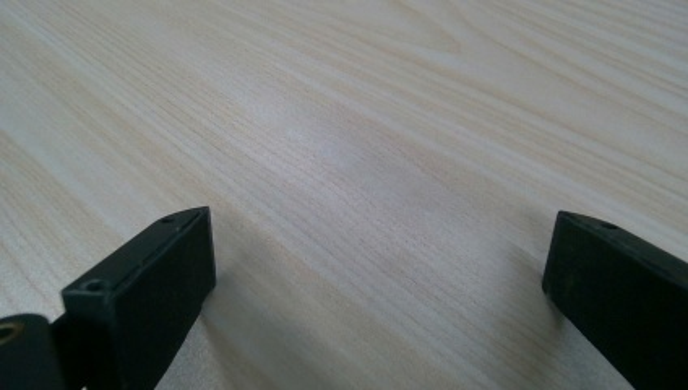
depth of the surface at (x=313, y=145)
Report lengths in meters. 0.119 m.
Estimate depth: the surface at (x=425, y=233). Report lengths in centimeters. 10.5 cm.
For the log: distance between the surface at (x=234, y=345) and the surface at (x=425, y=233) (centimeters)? 6.1 cm.
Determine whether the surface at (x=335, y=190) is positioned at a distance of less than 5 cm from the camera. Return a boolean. False
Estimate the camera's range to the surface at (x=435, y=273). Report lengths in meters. 0.100 m.
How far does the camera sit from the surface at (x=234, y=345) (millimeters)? 91 mm.
